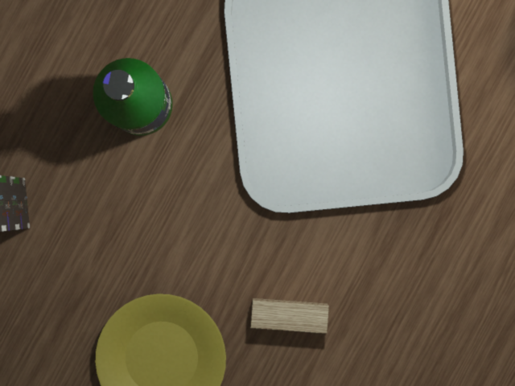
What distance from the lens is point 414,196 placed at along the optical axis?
1.78m

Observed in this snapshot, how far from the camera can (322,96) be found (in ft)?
5.95

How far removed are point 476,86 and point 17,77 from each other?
1.817 feet

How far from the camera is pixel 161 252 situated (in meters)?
1.82

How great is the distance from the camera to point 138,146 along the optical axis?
1.82 m

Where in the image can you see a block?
[290, 315]

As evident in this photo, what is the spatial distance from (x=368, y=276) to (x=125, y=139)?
33.5 cm

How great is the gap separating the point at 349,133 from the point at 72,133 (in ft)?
1.09

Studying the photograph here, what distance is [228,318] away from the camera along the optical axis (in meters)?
1.81

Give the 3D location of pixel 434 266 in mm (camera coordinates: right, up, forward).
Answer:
(214, -89, 1816)

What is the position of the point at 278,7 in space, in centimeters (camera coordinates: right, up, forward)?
(2.5, 22.3, 181.5)

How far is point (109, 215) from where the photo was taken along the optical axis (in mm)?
1816

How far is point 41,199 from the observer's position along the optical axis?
1.82 m

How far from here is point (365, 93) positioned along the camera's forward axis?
5.951ft

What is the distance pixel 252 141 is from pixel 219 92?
0.07 m
